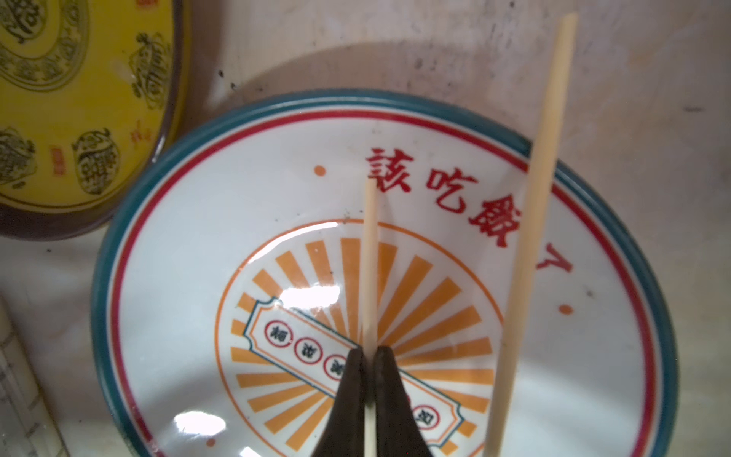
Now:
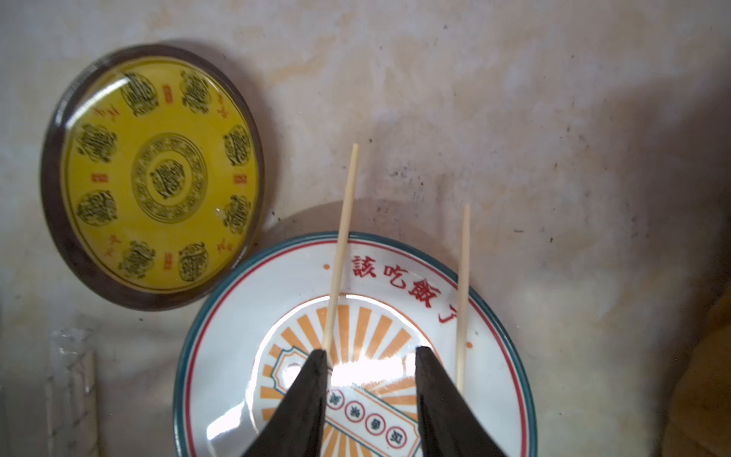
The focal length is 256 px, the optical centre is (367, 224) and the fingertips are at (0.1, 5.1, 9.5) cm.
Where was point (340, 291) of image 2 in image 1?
[345, 215]
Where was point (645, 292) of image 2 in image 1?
out of view
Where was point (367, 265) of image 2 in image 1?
[396, 169]
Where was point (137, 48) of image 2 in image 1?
out of view
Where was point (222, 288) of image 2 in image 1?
[136, 201]
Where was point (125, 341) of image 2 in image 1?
[36, 280]
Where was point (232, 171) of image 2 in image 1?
out of view
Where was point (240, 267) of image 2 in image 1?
[162, 162]
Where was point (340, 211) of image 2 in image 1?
[344, 64]
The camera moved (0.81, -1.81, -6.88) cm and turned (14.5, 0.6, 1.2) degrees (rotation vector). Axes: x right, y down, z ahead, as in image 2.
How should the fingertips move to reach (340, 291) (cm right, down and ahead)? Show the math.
Match in image 1: (345, 215)
Lens distortion: small, but non-square pixels can throw off triangulation
Depth ≈ 15.9 cm
Right of the camera ≈ -1.7 cm
Down from the camera ≈ 3.8 cm
Offset = (right, down, depth) - fingertips = (-1.7, 3.8, 15.9) - (0.1, 5.1, 9.5) = (-1.8, -1.3, 6.4) cm
Would the fingertips close on that exact spot? no
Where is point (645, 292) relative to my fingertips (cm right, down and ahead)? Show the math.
Match in image 1: out of view, so can't triangulate
Depth ≈ 14.7 cm
Right of the camera ≈ 16.0 cm
Down from the camera ≈ 3.7 cm
Offset = (right, down, depth) - fingertips = (16.0, 3.7, 14.7) - (0.1, 5.1, 9.5) = (15.9, -1.4, 5.2) cm
Would the fingertips close on that exact spot? no
